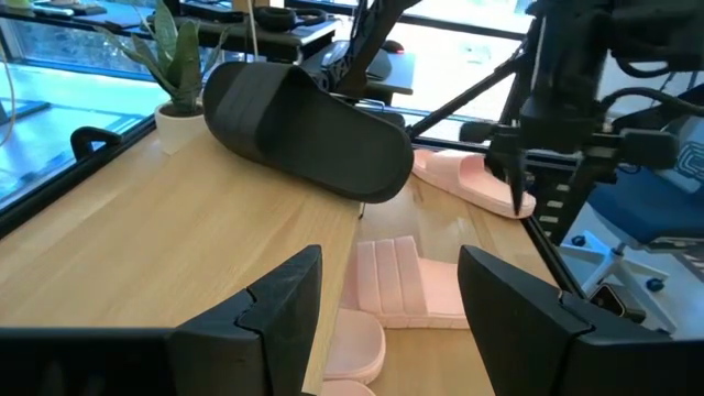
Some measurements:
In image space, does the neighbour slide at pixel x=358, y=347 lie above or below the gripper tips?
below
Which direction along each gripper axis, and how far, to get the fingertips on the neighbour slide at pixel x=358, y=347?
0.8 centimetres to the left, then 19.7 centimetres down, then 18.4 centimetres forward
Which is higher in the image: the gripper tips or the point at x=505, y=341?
the gripper tips
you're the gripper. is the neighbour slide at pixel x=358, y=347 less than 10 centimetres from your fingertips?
no
